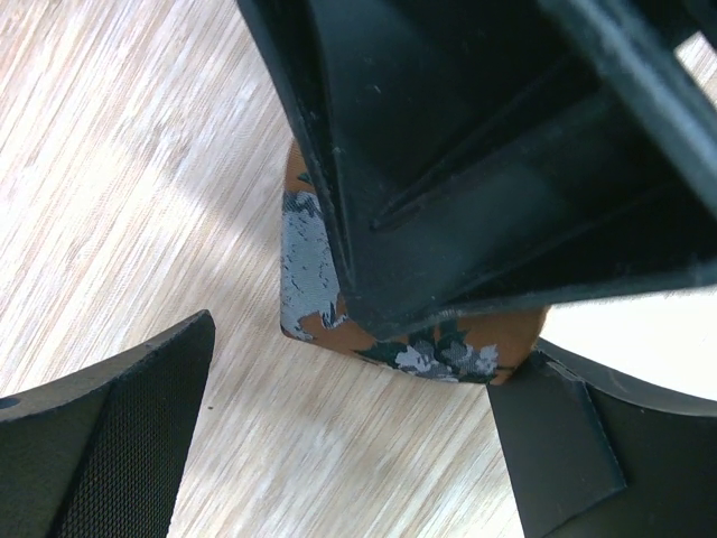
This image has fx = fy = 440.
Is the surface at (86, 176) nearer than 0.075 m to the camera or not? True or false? false
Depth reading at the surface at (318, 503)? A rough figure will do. 0.16 m or so.
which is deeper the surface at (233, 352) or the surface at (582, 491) the surface at (233, 352)
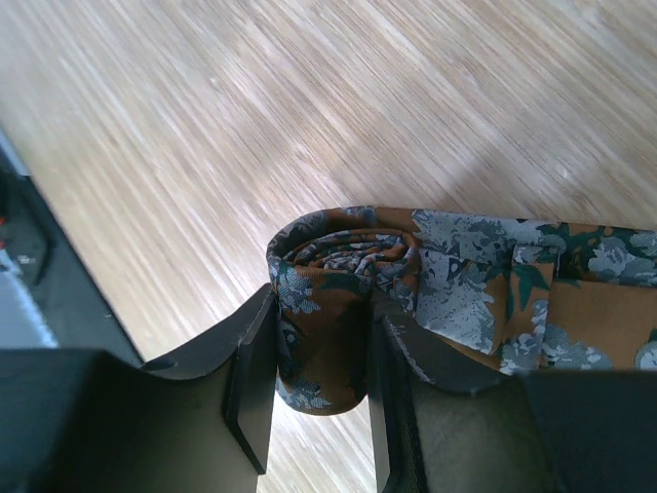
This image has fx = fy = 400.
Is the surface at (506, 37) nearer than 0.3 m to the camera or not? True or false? true
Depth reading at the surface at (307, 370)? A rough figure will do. 0.12 m or so.
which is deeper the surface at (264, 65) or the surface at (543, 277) the surface at (264, 65)
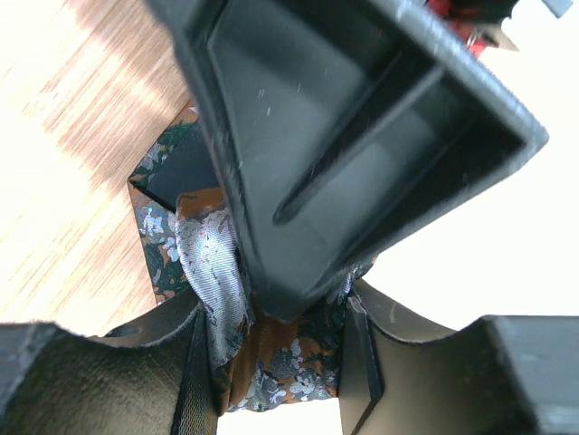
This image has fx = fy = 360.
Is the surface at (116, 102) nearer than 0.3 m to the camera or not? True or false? true
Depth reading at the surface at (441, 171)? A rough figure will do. 0.07 m or so.
